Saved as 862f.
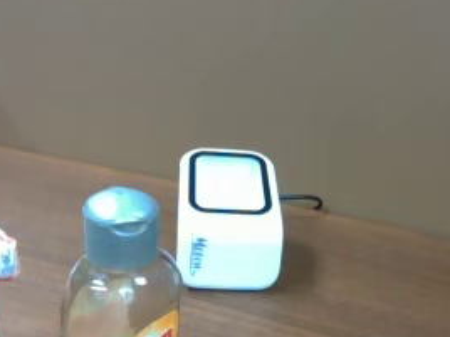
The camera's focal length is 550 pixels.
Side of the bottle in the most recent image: left.
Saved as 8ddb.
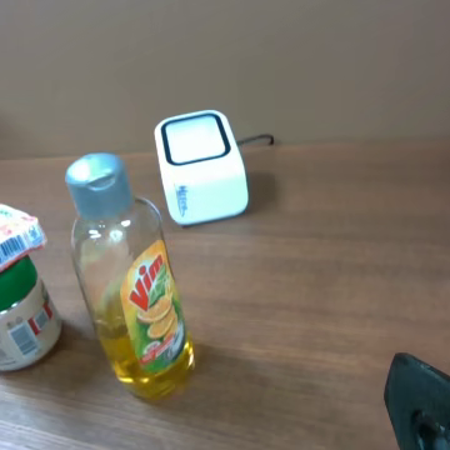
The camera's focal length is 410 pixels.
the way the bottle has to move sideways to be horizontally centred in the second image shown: right.
